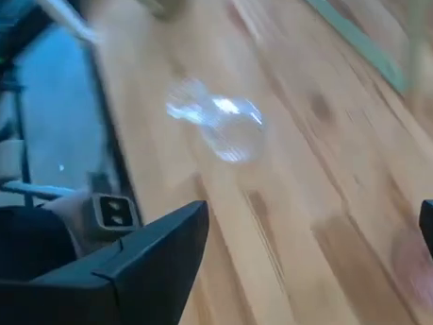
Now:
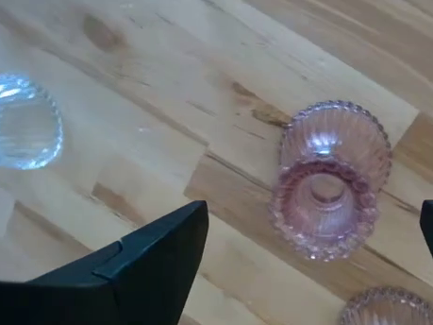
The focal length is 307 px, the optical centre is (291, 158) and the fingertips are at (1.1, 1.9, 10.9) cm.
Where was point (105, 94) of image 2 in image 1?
[300, 141]
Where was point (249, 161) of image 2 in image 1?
[371, 231]
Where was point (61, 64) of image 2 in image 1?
[284, 111]
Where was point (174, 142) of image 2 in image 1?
[325, 191]
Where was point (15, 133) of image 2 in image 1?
[229, 137]
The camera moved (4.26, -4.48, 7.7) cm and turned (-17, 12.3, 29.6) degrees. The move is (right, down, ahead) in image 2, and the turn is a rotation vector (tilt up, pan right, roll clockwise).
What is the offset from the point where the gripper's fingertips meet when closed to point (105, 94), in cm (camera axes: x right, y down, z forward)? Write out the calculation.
In image 1: (300, 141)
Lens distortion: small
Without the rotation = (300, 141) rotated by (17, -12.3, -29.6) degrees = (199, 63)
Disparity in x = 199 - 105 = 94 px
Pixels from centre = 199 - 291 = -92 px
Depth = (focal length · move right - pixels from centre · move ahead) / disparity = (307 · 4.26 - (-92) · 7.7) / 94 = (1307.82 - (-708.4)) / 94 = 2016.22 / 94 = 21.4 cm
Right of the camera ≈ -13.1 cm
Down from the camera ≈ -4.6 cm
Offset = (right, down, depth) - fingertips = (-13.1, -4.6, 21.4) - (1.1, 1.9, 10.9) = (-14.2, -6.5, 10.5) cm
If I closed now, would that point be between the fingertips? no
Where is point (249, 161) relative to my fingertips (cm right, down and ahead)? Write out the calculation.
In image 1: (371, 231)
Lens distortion: small
Without the rotation = (371, 231) rotated by (17, -12.3, -29.6) degrees = (307, 111)
Disparity in x = 307 - 249 = 58 px
Pixels from centre = 307 - 291 = 16 px
Depth = (focal length · move right - pixels from centre · move ahead) / disparity = (307 · 4.26 - 16 · 7.7) / 58 = (1307.82 - 123.2) / 58 = 1184.62 / 58 = 20.4 cm
Right of the camera = (x - centre x) · depth / focal length = (249 - 291) · 20.4 / 307 = -2.8 cm
Down from the camera = (y - centre y) · depth / focal length = (161 - 158) · 20.4 / 307 = 0.2 cm
Offset = (right, down, depth) - fingertips = (-2.8, 0.2, 20.4) - (1.1, 1.9, 10.9) = (-3.9, -1.7, 9.5) cm
If I closed now, would that point be between the fingertips? no
